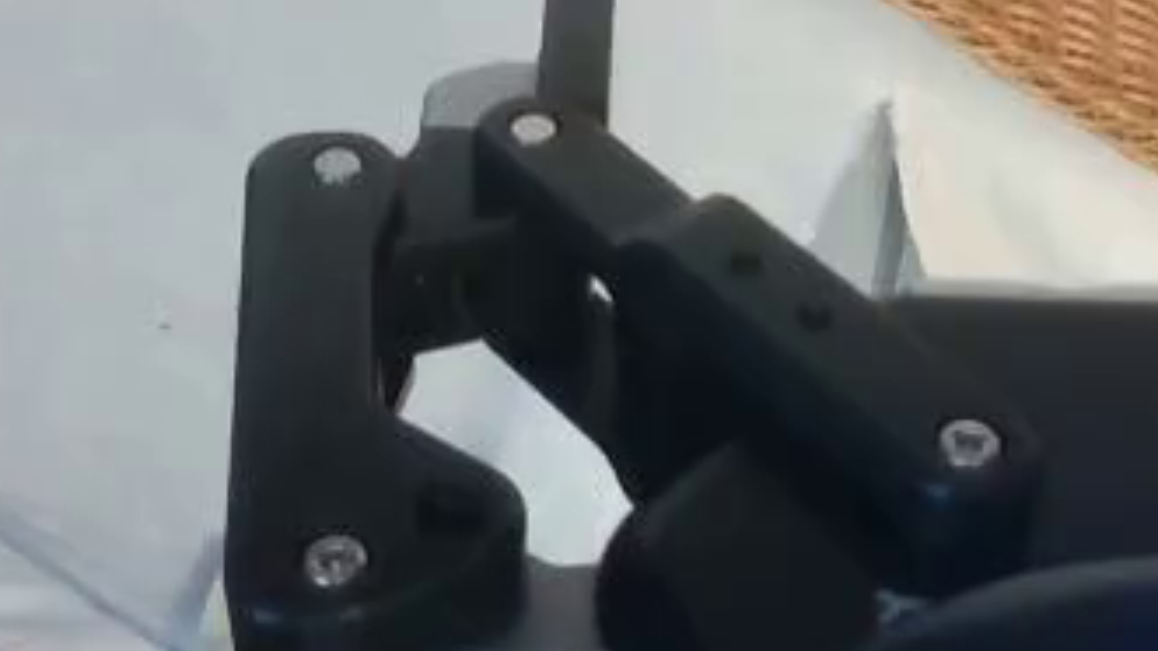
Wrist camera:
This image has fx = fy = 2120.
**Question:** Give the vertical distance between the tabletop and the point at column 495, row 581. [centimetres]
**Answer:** 44.2

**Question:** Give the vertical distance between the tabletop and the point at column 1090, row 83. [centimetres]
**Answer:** 5.8

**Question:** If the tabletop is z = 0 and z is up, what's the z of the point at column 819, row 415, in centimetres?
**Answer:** 43.6

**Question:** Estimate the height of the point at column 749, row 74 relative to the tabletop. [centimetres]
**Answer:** 0.0

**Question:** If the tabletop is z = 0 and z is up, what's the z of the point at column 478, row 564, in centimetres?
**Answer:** 44.3

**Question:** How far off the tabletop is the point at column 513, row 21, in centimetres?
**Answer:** 0.0

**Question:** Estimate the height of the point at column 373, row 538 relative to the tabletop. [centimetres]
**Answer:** 44.2

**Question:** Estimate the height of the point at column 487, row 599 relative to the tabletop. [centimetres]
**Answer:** 44.3

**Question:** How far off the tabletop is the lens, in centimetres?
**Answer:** 52.7

